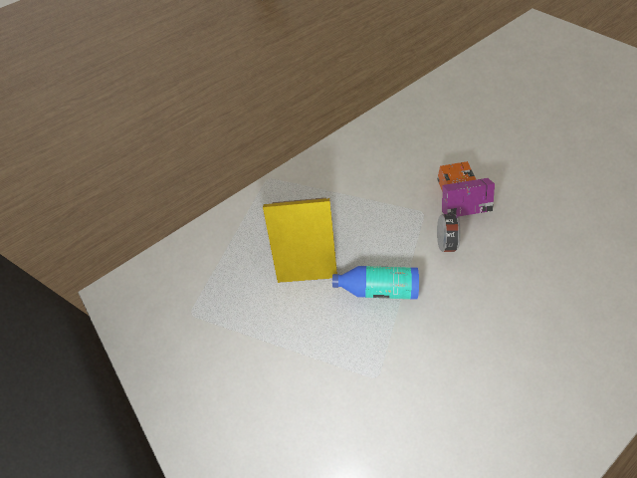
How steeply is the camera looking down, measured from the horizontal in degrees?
Approx. 56 degrees.

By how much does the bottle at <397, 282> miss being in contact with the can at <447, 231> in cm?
Approx. 7.9 centimeters.

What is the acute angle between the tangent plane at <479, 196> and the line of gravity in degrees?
Approx. 26 degrees.

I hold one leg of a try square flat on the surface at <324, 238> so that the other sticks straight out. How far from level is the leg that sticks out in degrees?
Approx. 25 degrees.

